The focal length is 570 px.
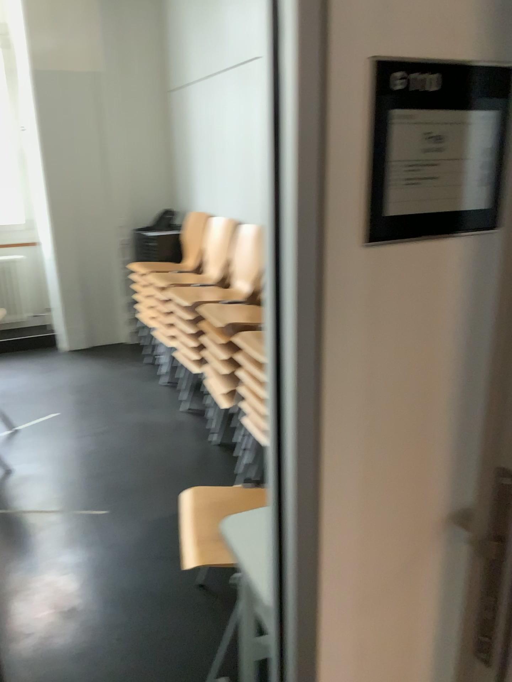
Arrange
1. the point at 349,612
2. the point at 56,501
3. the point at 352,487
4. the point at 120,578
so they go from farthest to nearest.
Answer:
1. the point at 56,501
2. the point at 120,578
3. the point at 349,612
4. the point at 352,487

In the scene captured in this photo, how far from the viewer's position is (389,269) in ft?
2.45

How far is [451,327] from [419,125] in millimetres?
281

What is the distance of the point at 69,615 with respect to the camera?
211 cm

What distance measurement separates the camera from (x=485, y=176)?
75 centimetres

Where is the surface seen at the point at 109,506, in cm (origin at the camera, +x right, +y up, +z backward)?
(-70, -84, -275)

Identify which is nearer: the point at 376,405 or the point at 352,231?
the point at 352,231

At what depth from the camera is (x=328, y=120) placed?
2.14ft

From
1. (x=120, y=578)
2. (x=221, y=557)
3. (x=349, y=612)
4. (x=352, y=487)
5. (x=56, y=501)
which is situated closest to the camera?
(x=352, y=487)

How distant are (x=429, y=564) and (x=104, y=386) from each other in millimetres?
1664

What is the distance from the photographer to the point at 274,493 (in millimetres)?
1320

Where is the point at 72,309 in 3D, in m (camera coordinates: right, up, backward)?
(-0.70, 0.09, -2.18)

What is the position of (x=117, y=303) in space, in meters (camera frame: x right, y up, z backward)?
(-0.56, 0.12, -2.33)

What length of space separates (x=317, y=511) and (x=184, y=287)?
5.17ft

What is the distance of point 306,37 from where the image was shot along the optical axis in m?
0.62

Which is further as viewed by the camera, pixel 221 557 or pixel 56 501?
pixel 56 501

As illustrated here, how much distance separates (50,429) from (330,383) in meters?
1.94

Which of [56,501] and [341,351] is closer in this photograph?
[341,351]

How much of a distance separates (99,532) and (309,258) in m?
2.27

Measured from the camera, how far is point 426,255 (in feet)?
2.51

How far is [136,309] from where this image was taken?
233cm

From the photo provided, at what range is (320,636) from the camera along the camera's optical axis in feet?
2.83

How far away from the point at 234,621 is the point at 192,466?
0.78 meters
